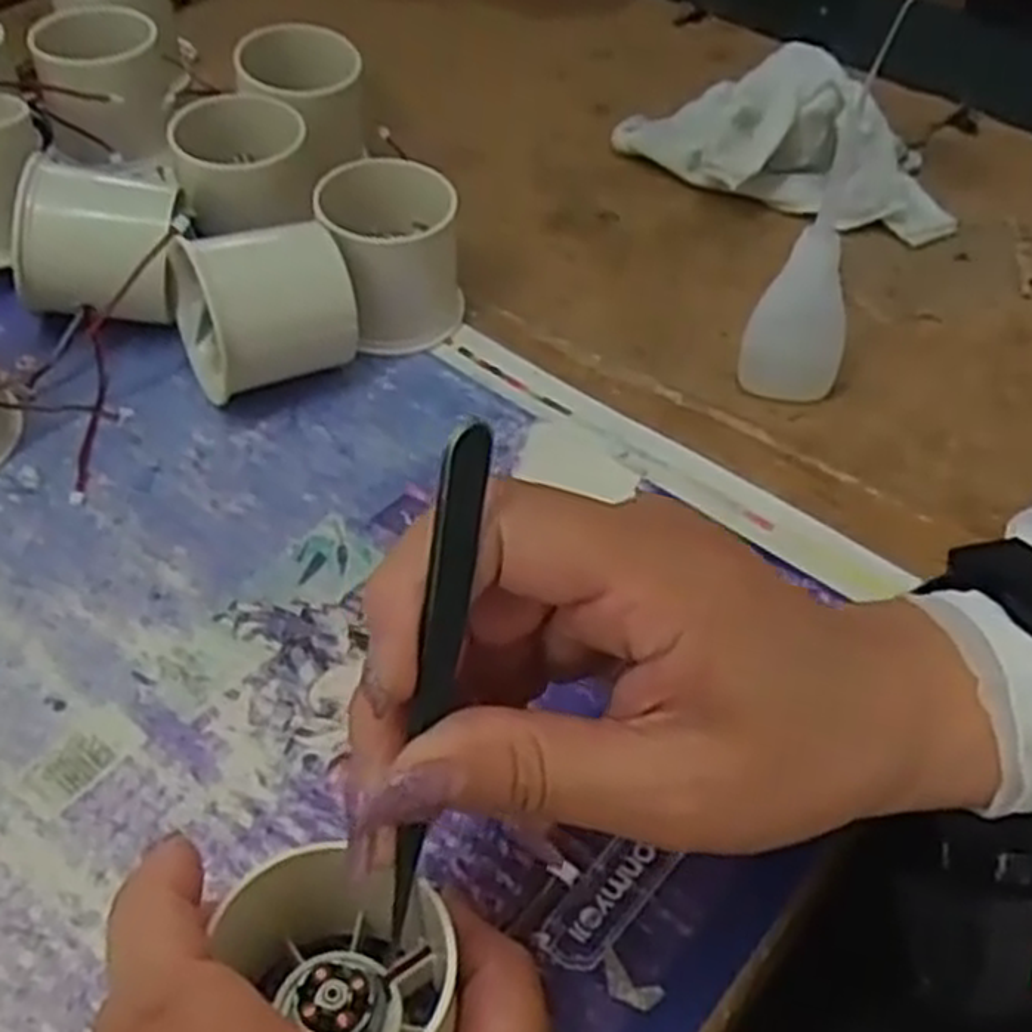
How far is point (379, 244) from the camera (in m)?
0.384
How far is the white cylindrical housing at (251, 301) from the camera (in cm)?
38.1
